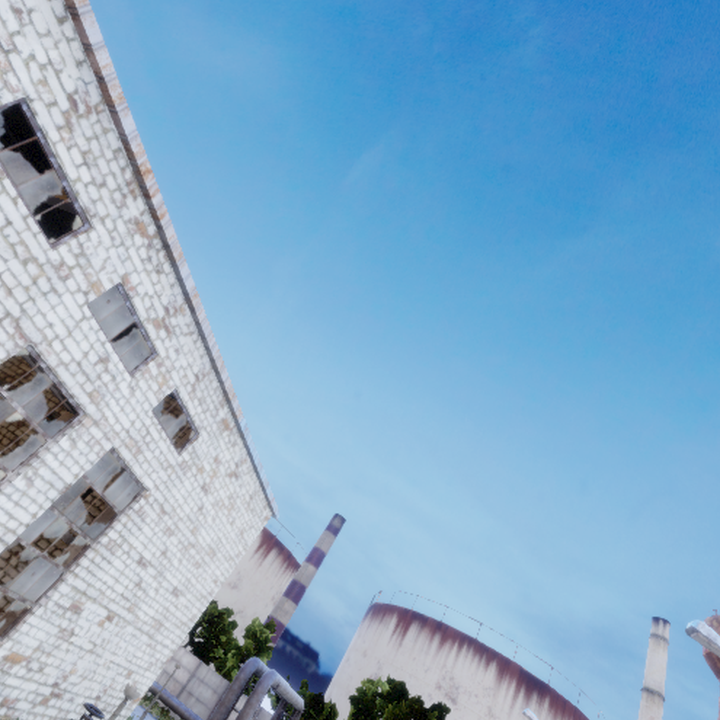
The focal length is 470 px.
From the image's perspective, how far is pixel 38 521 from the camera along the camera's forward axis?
1533cm

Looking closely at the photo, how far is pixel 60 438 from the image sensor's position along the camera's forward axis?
12.7 metres

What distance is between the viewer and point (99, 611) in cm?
1665

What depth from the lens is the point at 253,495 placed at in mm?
23647

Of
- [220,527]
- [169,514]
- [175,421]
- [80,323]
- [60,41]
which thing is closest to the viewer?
[60,41]

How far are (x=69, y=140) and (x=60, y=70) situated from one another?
1298 mm

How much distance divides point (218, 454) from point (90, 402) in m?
7.22

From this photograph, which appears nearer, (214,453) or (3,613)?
(3,613)

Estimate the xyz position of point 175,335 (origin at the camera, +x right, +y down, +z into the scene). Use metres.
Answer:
(-5.77, -0.82, 14.78)

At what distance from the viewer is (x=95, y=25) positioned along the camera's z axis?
30.4ft

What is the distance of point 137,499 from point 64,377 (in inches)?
239

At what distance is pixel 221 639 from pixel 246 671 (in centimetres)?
2307

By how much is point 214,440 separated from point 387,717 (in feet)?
95.1

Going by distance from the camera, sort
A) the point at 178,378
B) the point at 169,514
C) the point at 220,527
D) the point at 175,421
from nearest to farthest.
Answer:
the point at 178,378 → the point at 169,514 → the point at 175,421 → the point at 220,527

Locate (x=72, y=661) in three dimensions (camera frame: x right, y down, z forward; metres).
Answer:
(-9.60, 10.02, 16.37)

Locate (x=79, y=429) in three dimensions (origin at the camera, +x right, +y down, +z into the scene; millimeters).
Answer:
(-7595, 1854, 13002)

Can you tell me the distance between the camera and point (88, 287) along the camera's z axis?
11594mm

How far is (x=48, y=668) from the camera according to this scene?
15.5 meters

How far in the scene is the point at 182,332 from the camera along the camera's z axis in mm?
15013

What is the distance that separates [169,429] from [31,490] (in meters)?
6.70

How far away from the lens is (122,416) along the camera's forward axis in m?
14.2

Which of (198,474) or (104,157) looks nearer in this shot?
(104,157)

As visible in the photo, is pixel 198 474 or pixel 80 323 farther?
pixel 198 474
